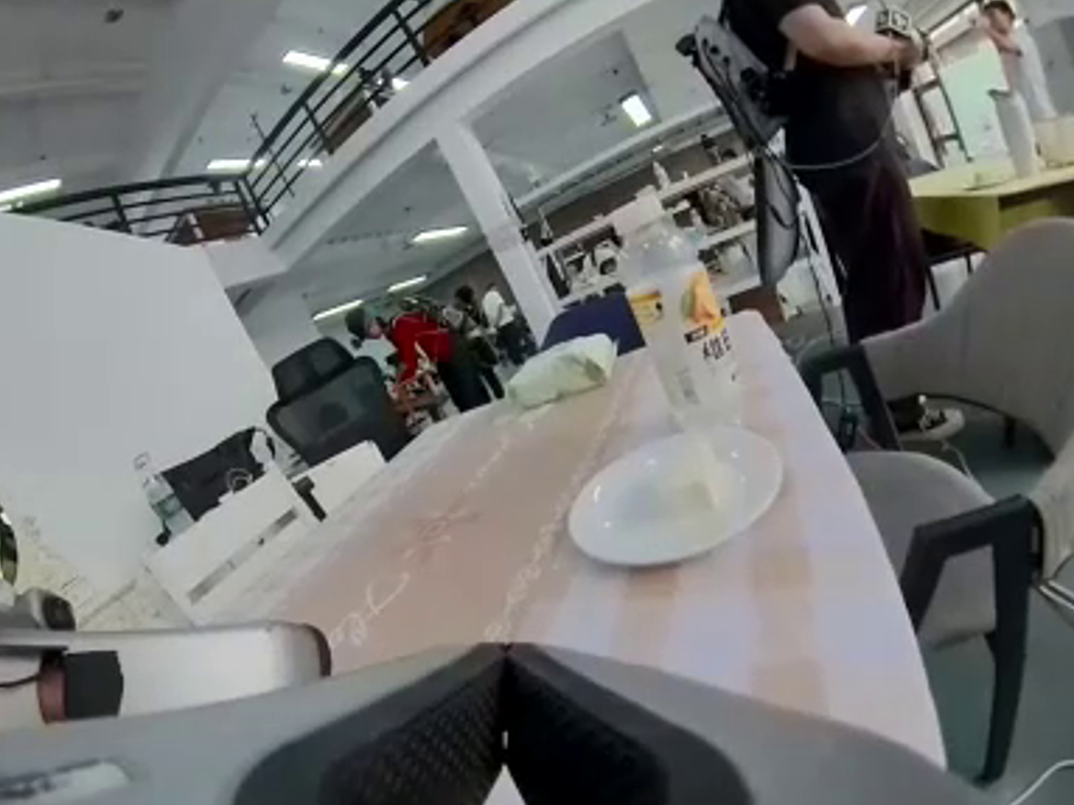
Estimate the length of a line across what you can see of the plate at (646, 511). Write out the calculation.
Actual span ≈ 15.2 cm
Edges: (570, 533), (780, 463)
Span in pixels = √((780 - 570)² + (533 - 463)²) = 221 px
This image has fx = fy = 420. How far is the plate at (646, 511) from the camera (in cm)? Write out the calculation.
Depth = focal length · actual span / span in pixels = 420 · 15.2 / 221 = 28.9 cm
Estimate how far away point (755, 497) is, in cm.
23.7
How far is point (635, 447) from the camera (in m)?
0.378
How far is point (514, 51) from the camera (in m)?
2.336
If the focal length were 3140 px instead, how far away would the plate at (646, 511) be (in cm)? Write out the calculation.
Depth = focal length · actual span / span in pixels = 3140 · 15.2 / 221 = 216.0 cm
